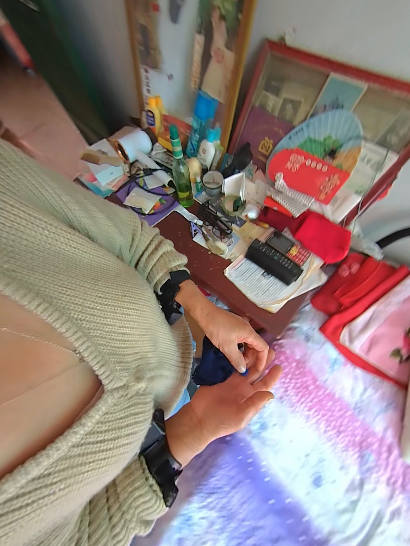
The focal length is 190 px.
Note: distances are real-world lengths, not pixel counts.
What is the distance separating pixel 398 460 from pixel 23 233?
3.384 ft

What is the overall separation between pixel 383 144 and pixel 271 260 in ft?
1.186

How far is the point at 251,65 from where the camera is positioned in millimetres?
493

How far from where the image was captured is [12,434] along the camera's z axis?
13.3 centimetres

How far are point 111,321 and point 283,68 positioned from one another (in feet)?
2.177

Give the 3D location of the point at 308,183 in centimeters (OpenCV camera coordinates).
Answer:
(28.0, -24.2, 50.3)

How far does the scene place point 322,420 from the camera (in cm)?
60.1

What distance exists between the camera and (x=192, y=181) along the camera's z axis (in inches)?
25.29

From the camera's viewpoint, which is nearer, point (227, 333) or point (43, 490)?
point (43, 490)

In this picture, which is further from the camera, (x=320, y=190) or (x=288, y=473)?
(x=288, y=473)

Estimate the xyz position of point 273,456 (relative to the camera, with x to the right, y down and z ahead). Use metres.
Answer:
(0.210, 0.562, 0.570)

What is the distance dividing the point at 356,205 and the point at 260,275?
307 millimetres

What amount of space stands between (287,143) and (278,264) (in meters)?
0.331

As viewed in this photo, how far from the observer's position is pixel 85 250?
0.195 metres

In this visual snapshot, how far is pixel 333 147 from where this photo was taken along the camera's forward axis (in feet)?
1.517

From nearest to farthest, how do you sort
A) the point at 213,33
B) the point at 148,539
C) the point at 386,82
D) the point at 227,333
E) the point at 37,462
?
the point at 37,462
the point at 227,333
the point at 386,82
the point at 213,33
the point at 148,539

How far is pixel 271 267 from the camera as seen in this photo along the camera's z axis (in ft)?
1.723

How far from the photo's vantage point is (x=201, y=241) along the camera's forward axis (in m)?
0.577

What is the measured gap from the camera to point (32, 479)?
0.134 metres

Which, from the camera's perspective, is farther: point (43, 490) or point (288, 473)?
point (288, 473)

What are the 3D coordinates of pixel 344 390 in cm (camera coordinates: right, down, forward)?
(46.4, 39.3, 62.2)

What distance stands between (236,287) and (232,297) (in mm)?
30

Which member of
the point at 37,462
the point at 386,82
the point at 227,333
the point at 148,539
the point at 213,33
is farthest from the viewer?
the point at 148,539
